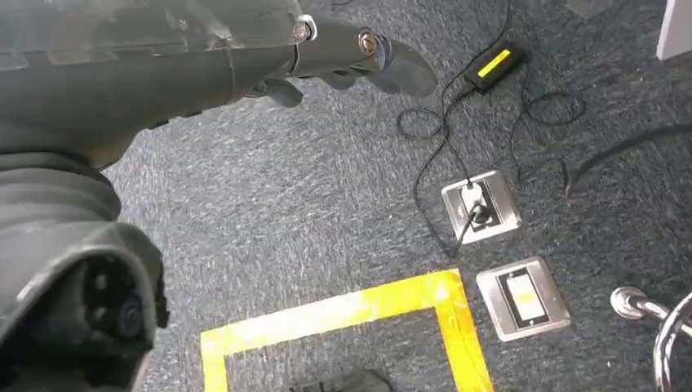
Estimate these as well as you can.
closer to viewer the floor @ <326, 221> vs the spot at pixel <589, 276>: the spot at pixel <589, 276>
